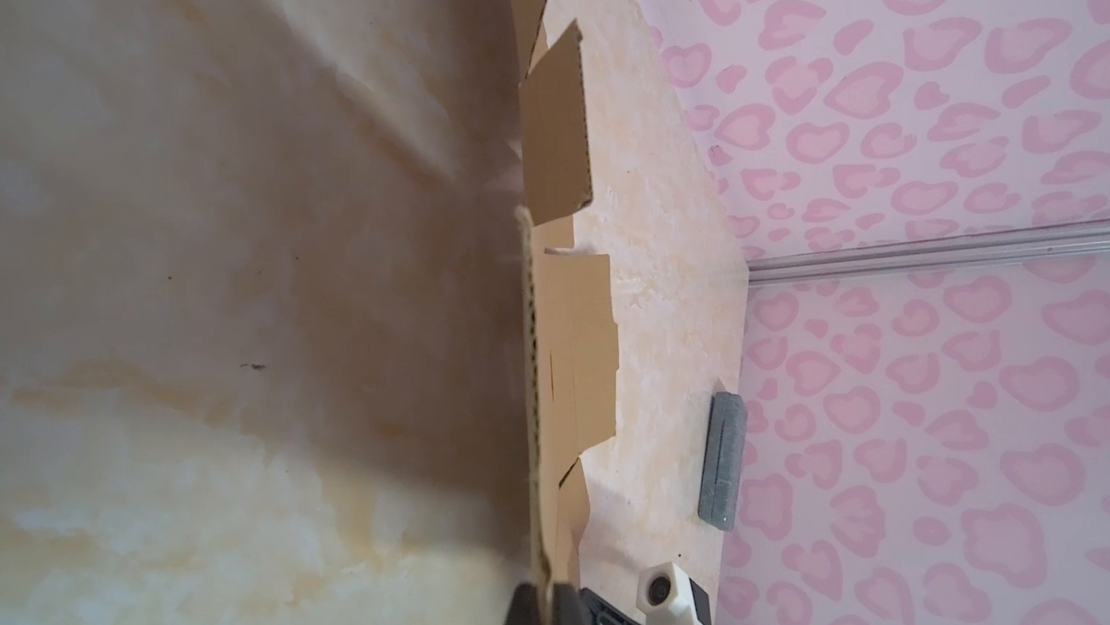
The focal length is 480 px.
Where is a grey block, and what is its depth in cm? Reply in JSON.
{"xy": [728, 406], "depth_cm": 64.3}
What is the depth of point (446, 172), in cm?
28.3
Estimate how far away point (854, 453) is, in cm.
70.2
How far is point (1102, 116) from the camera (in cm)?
52.5
